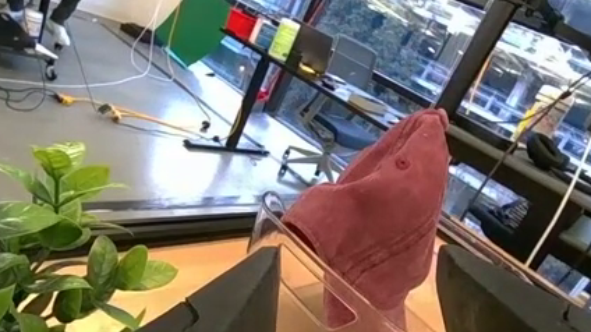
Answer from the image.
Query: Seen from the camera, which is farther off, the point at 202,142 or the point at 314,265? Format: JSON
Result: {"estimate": "point at 202,142"}
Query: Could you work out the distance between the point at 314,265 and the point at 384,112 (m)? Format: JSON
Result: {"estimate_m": 2.26}
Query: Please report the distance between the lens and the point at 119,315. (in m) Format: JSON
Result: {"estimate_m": 0.18}
